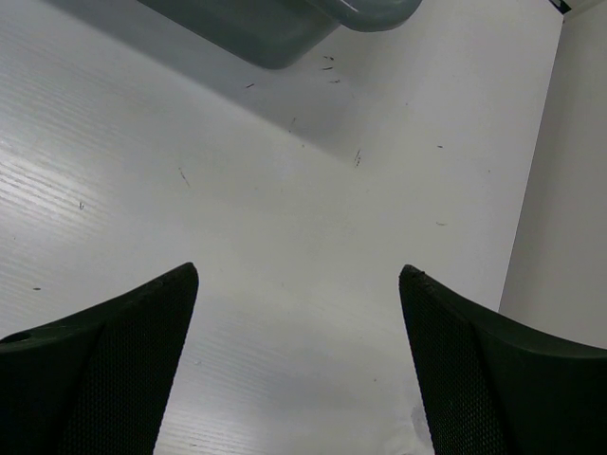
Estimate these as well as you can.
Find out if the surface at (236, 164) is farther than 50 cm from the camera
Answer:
no
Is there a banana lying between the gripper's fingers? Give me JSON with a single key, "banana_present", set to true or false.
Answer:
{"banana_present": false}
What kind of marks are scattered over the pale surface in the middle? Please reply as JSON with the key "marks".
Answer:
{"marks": "small dark scuffs and scratches"}
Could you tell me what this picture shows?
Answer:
Two dark, textured gripper fingers reach over a pale, scuffed surface, with part of a smooth grey-green object at the top and a plain light-coloured panel or surface on the right.
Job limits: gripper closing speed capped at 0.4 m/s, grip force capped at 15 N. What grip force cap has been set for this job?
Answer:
15 N
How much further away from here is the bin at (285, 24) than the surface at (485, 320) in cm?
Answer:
~15.5 cm
